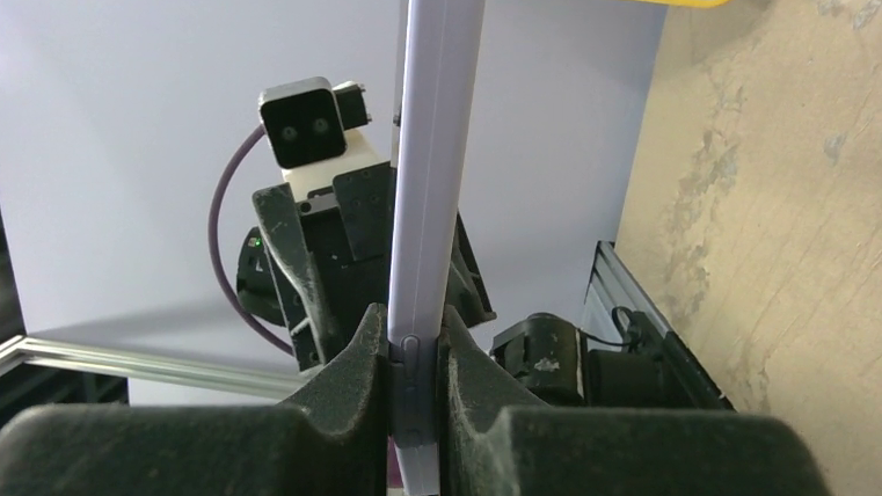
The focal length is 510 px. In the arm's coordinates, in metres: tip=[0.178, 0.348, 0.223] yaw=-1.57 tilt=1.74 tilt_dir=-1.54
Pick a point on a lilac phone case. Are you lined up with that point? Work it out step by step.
Lilac phone case: pixel (436, 152)
Where the gripper would land if lowered straight down: right of the picture
Offset right in the picture ≈ -0.005 m
Offset up in the picture ≈ -0.068 m
Picture right, in the arm's axes = (cos(yaw), sin(yaw)) = (cos(-1.57), sin(-1.57)) = (0.001, -1.000)
Picture up, in the arm's axes = (-sin(yaw), cos(yaw)) = (1.000, 0.001)
Move = offset right × picture right + offset up × picture up = -0.005 × (0.001, -1.000) + (-0.068) × (1.000, 0.001) = (-0.068, 0.005) m
New position = tip + move = (0.178, 0.348) + (-0.068, 0.005) = (0.110, 0.353) m
Distance to move = √((-0.068)² + 0.005²) = 0.068 m
Lined up (within 0.02 m)? 0.068 ≥ 0.02, so no
